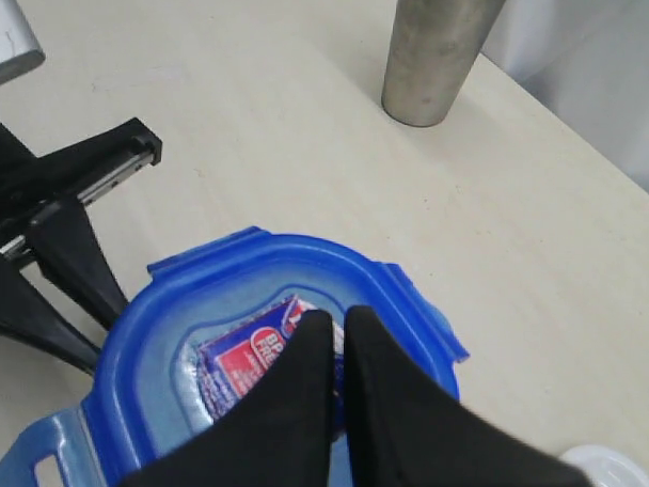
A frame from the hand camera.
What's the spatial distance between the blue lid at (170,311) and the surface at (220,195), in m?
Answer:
0.266 m
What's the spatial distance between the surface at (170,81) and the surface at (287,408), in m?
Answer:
0.446 m
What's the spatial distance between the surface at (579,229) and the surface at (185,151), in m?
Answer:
0.324 m
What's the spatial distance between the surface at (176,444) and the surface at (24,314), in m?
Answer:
0.104 m
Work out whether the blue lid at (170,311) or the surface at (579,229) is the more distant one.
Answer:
the surface at (579,229)
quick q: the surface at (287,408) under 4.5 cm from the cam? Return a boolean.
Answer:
false
